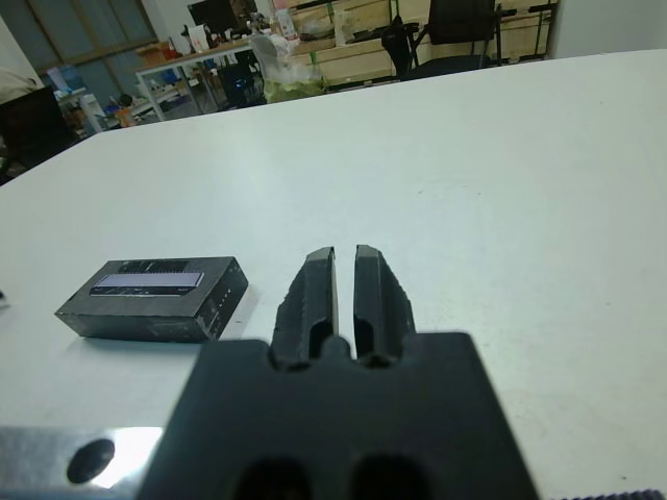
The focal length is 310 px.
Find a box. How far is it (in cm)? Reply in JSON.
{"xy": [156, 308], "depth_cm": 18.9}
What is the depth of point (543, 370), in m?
0.141
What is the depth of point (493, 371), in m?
0.146
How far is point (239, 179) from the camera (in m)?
0.380
